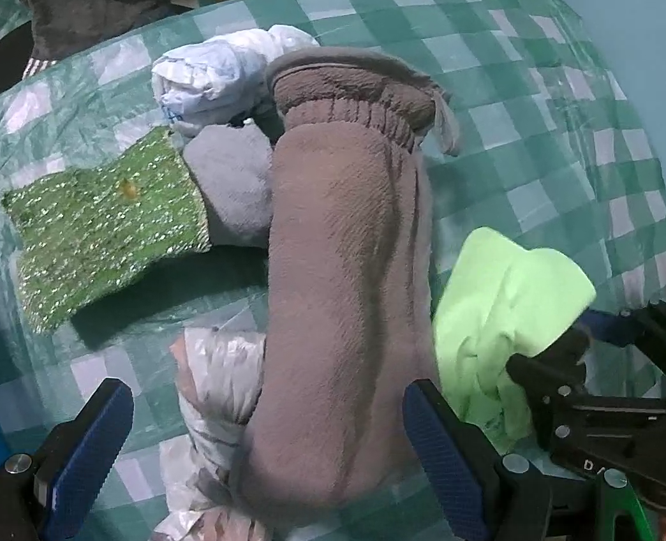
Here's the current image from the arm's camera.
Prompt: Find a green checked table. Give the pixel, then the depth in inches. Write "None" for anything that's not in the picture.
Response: 542,113, 9.9 inches

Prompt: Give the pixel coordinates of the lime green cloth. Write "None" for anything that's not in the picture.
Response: 504,305

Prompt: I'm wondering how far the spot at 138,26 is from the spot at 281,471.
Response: 20.1 inches

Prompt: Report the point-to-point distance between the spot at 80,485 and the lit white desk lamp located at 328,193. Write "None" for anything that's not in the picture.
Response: None

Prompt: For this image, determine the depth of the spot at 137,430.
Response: 7.0 inches

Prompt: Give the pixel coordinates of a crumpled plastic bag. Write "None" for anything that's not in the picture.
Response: 214,458

